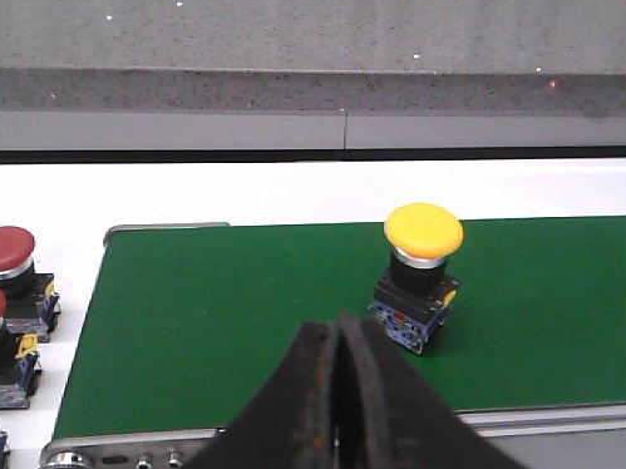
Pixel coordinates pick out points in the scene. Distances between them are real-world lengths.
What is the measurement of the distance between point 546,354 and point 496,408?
48mm

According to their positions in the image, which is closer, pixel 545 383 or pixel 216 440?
pixel 216 440

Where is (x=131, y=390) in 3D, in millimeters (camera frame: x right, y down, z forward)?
(-90, 77, 312)

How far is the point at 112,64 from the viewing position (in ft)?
1.718

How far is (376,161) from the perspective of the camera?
606mm

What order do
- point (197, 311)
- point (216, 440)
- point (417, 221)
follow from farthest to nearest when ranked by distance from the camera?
point (197, 311) > point (417, 221) > point (216, 440)

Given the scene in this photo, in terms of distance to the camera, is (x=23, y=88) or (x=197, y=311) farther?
(x=23, y=88)

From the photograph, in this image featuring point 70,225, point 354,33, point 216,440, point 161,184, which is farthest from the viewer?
point 354,33

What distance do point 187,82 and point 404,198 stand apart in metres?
0.215

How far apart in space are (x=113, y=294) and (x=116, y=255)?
0.033 metres

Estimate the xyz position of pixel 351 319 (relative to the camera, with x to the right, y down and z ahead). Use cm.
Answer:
(0.7, 1.6, 11.7)

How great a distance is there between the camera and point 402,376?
0.092m

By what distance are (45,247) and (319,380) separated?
1.477 feet

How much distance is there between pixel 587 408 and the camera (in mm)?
311

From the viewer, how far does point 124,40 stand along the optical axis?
0.559 meters

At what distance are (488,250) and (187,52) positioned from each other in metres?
0.321

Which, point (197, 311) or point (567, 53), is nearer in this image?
point (197, 311)

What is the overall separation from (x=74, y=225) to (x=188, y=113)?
5.45 inches

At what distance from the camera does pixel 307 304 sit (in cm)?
35.8

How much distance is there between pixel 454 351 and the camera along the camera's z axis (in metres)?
0.333

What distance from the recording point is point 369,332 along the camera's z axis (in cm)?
10.9

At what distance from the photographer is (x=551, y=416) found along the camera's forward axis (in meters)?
0.311

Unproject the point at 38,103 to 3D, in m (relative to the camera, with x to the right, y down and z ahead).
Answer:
(-0.236, -0.113, 0.539)
